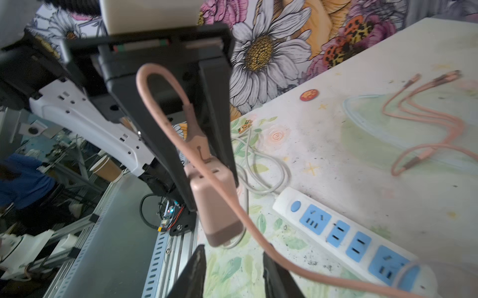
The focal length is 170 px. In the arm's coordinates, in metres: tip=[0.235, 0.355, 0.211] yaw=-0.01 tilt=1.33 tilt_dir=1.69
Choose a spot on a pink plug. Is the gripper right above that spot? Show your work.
Pink plug: pixel (214, 204)
Where the gripper would land: below the picture
Gap right in the picture ≈ -0.002 m
Gap up in the picture ≈ 0.020 m
Picture right, in the arm's axes = (cos(yaw), sin(yaw)) = (cos(-0.01), sin(-0.01)) = (1.000, -0.010)
Picture up, in the arm's axes = (-sin(yaw), cos(yaw)) = (0.010, 1.000)
Move = gap right × picture right + gap up × picture up = -0.002 × (1.000, -0.010) + 0.020 × (0.010, 1.000) = (-0.002, 0.020) m
New position = tip + move = (0.235, 0.355) + (-0.002, 0.020) = (0.233, 0.375) m
Distance to move = √((-0.002)² + 0.020²) = 0.02010 m
Lined up (within 0.02 m)? 0.02010 ≥ 0.02, so no
